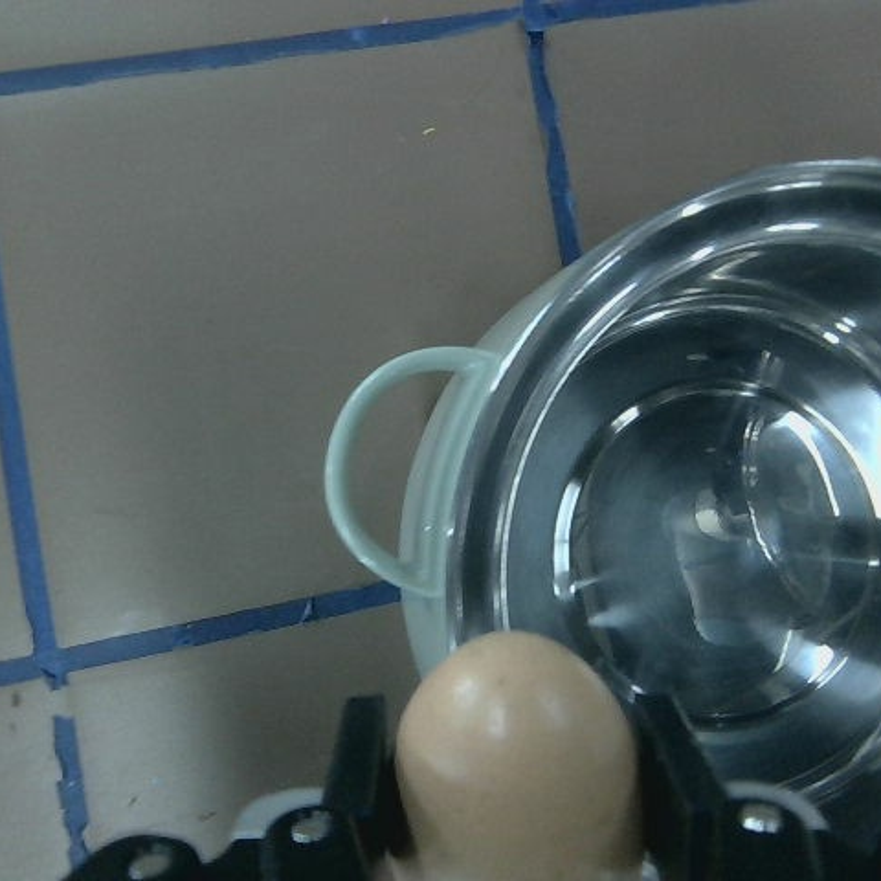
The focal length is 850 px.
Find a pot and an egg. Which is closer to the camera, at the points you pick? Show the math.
Pot: pixel (720, 467), depth: about 32.9 cm
Egg: pixel (516, 747), depth: about 13.8 cm
Comparison: 13.8 < 32.9
Closer to the camera: egg
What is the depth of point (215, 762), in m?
0.338
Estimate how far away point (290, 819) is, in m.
0.113
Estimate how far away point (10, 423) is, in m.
0.337
